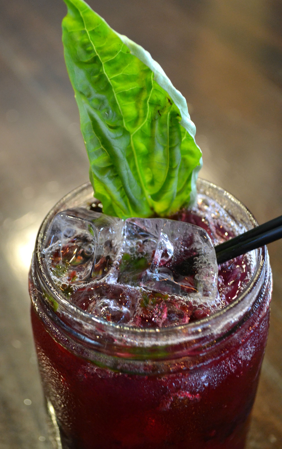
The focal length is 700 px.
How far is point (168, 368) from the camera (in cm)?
20.6
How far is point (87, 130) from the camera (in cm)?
22.6
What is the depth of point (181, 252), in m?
0.230
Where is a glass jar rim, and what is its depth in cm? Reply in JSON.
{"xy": [157, 334], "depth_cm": 20.1}
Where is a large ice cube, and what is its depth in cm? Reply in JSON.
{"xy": [168, 257], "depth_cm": 22.9}
